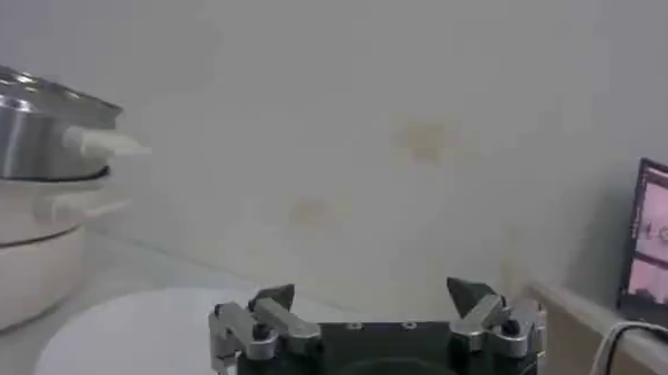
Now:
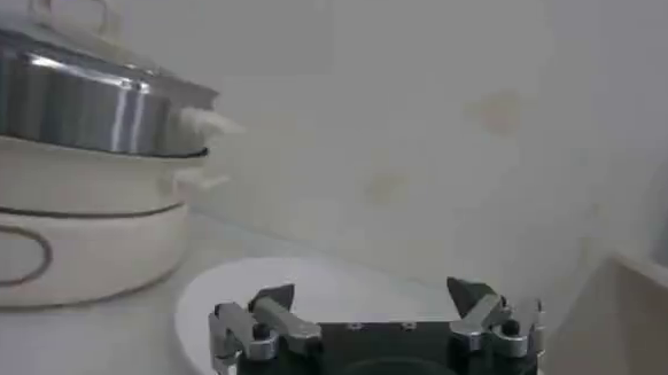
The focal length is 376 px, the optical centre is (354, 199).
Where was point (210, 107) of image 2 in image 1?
[110, 125]
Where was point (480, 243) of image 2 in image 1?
[407, 271]
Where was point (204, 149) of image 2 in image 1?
[103, 170]
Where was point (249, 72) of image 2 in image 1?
[174, 90]
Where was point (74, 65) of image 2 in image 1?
out of view
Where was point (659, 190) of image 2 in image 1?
[570, 222]
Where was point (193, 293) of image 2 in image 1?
[76, 332]
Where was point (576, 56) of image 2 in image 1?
[497, 94]
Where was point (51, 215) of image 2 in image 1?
out of view
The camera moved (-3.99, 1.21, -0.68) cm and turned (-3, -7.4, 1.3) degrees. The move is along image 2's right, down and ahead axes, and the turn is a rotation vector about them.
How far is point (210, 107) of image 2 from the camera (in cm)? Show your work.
Same point in image 1: (110, 125)
Lens distortion: small
Corrected for the turn = (110, 125) rotated by (3, 7.4, -1.3) degrees = (170, 115)
Disparity in x = 170 − 210 = -40 px
Pixels from centre = 170 − 354 = -184 px
Depth = (focal length × move right − pixels from centre × move ahead) / disparity = (376 × (-3.99) − (-184) × (-0.68)) / (-40) = (-1500.24 − 125.12) / (-40) = -1625.36 / (-40) = 40.6 cm
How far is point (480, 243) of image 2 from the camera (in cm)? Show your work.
Same point in image 1: (407, 271)
Lens distortion: small
Corrected for the turn = (407, 271) rotated by (3, 7.4, -1.3) degrees = (458, 251)
Disparity in x = 458 − 480 = -22 px
Pixels from centre = 458 − 354 = 104 px
Depth = (focal length × move right − pixels from centre × move ahead) / disparity = (376 × (-3.99) − 104 × (-0.68)) / (-22) = (-1500.24 − (-70.72)) / (-22) = -1429.52 / (-22) = 65.0 cm
